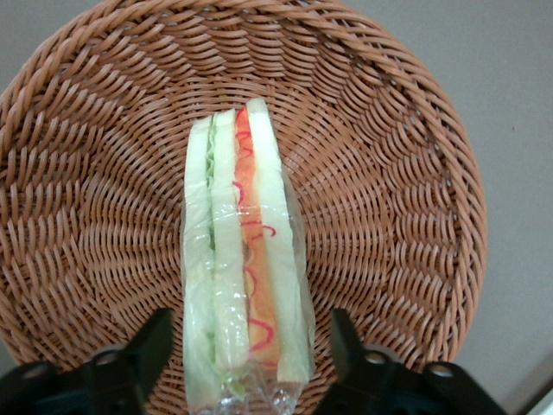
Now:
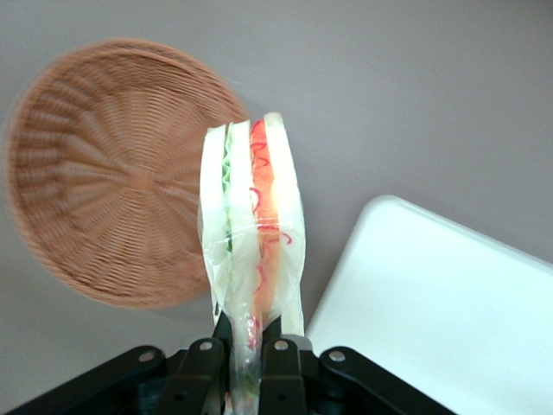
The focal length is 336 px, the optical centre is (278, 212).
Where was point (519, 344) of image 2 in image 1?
out of view
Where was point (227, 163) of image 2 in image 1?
moved
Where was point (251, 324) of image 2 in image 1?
moved
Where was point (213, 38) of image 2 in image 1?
[412, 22]
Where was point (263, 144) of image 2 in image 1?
moved
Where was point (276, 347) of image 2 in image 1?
on the gripper
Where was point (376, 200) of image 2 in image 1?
out of view
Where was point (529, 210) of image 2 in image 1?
out of view
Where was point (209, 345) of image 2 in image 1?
on the gripper
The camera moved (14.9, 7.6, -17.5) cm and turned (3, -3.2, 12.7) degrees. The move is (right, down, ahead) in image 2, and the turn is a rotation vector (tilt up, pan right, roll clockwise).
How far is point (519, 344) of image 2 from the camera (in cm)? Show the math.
Same point in image 1: out of view, so can't triangulate
Depth ≈ 42.1 cm
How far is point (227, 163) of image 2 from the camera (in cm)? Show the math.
Same point in image 1: it moved, so can't triangulate
Depth ≈ 14.6 cm
